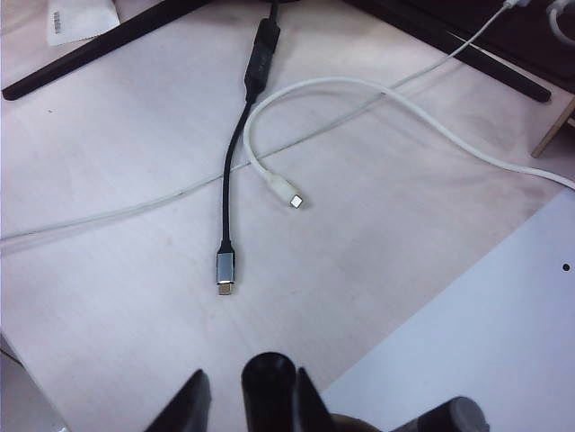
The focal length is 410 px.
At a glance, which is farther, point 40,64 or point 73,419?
point 40,64

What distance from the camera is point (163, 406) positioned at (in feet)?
0.755

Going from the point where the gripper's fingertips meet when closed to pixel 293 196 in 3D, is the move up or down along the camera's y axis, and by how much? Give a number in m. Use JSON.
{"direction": "up", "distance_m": 0.050}

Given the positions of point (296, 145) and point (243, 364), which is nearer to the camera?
point (243, 364)

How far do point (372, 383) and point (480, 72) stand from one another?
0.967ft

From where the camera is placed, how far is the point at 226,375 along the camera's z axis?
23.8cm

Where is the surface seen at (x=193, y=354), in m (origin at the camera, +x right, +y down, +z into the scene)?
(-0.059, 0.083, 0.245)

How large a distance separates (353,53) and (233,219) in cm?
20.9

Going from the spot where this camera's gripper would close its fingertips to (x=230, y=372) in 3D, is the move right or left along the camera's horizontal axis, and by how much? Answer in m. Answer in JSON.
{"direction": "left", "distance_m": 0.027}

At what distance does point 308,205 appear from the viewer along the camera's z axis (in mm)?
300

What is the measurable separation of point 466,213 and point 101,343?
0.848ft

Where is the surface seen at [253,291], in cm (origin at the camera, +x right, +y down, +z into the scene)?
(-2.5, 5.0, 26.5)

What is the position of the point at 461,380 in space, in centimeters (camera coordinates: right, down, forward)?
(9.8, 9.6, 23.8)

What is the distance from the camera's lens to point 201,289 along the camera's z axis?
0.266 m

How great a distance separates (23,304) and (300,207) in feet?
0.627

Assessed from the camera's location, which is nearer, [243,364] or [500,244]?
[243,364]

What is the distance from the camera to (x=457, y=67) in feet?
1.243

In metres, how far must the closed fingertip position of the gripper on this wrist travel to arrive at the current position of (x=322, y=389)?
0.155

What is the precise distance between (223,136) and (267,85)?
0.226 ft

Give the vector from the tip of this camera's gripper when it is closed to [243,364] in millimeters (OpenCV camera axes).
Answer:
(-20, 51, 146)

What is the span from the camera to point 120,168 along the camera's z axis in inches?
12.49

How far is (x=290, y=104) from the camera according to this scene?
35.5 centimetres

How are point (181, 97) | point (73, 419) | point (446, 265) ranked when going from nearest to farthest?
point (73, 419)
point (446, 265)
point (181, 97)

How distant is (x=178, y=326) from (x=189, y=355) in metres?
0.020

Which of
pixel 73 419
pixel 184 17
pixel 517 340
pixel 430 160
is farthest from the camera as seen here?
pixel 184 17

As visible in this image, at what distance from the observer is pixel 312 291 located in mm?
266

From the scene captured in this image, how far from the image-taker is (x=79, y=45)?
1.287 feet
